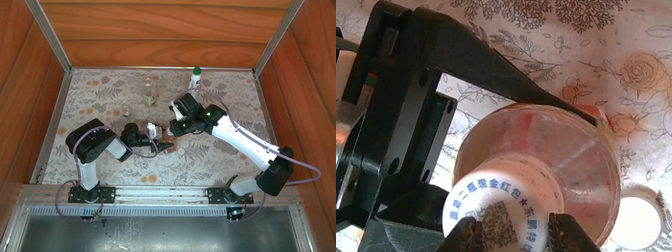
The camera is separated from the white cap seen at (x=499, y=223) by 9.6 cm.
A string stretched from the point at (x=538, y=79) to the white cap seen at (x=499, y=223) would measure 19.5 cm.
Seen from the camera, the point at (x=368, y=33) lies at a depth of 15.0 cm.
